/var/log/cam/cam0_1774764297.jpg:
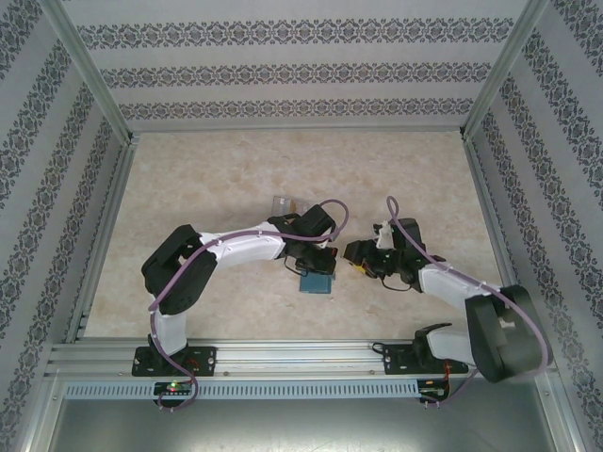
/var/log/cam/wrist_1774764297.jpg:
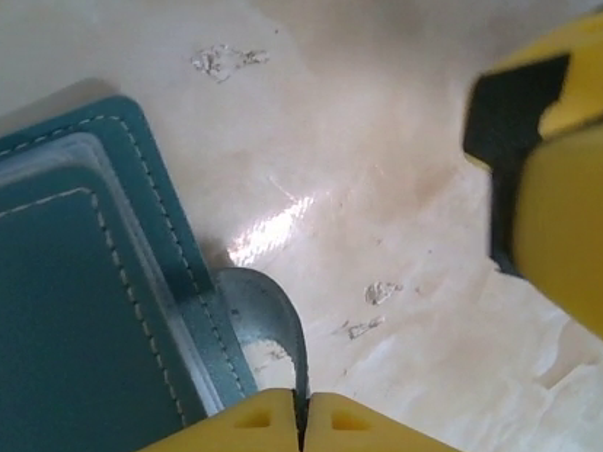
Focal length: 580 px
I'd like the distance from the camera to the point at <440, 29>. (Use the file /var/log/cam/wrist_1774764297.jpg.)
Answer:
Around 139 mm.
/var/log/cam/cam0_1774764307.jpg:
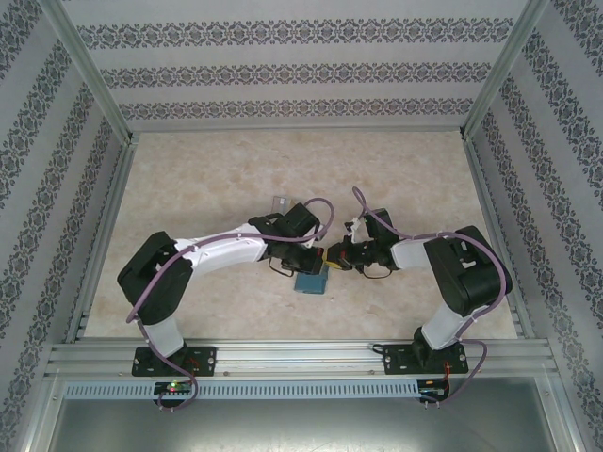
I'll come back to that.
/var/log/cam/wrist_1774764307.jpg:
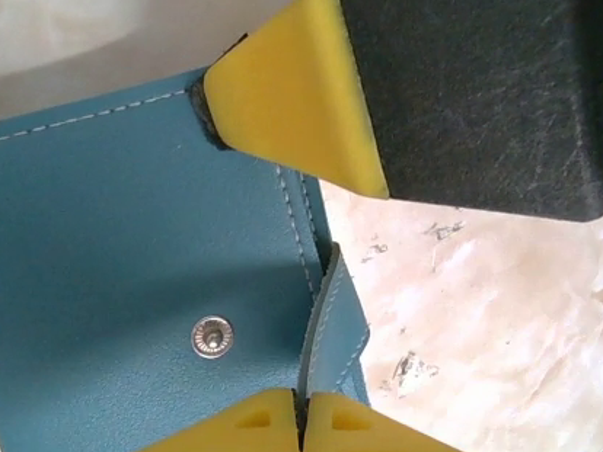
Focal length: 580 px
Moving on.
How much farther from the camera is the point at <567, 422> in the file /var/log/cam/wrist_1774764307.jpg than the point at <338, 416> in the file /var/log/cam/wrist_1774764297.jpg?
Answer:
144 mm.
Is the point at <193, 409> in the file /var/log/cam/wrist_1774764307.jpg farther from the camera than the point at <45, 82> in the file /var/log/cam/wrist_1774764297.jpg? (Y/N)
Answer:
Y.
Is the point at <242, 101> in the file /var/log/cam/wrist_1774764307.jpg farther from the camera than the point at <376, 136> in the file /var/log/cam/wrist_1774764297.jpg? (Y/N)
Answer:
N.
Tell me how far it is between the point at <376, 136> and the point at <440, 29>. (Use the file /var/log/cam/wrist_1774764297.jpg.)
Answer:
Around 31 mm.
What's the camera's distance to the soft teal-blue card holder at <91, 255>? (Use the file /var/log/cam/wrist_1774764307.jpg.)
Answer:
Around 111 mm.
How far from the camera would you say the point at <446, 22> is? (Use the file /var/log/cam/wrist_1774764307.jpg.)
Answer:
Around 75 mm.
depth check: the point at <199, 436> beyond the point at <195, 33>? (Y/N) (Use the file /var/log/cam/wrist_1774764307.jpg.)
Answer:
N.
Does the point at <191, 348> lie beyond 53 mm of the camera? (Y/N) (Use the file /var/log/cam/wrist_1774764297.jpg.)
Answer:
Y.
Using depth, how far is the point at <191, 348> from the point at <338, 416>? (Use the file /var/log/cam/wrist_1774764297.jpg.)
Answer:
Around 51 mm.
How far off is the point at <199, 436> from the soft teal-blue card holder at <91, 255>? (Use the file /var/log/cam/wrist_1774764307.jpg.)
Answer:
Around 50 mm.
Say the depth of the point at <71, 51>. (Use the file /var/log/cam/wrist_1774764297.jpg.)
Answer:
Around 101 mm.
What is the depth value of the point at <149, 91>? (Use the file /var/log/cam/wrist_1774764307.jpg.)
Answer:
Around 113 mm.
